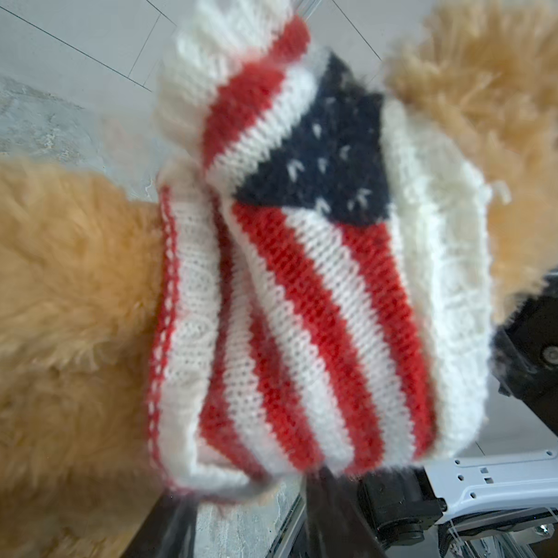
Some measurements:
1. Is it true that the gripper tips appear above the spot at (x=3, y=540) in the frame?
yes
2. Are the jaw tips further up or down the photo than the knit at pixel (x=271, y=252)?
down
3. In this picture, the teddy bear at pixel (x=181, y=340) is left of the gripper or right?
left
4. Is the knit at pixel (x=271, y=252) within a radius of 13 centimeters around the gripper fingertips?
yes
